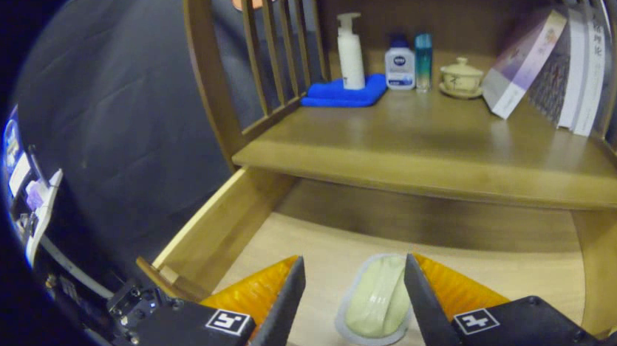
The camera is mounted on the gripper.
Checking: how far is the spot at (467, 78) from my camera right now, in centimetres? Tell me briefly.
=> The spot at (467, 78) is at a depth of 31.9 cm.
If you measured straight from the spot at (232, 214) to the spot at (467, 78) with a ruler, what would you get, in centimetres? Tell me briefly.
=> As the crow flies, the spot at (232, 214) to the spot at (467, 78) is 45.5 cm.
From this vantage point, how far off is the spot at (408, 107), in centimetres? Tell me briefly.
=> From the lens, the spot at (408, 107) is about 35.6 cm away.
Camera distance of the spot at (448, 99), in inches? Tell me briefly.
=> The range from the camera to the spot at (448, 99) is 14.4 in.
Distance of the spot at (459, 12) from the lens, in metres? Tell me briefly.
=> The spot at (459, 12) sits 0.285 m from the camera.
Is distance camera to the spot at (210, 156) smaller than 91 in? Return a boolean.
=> true
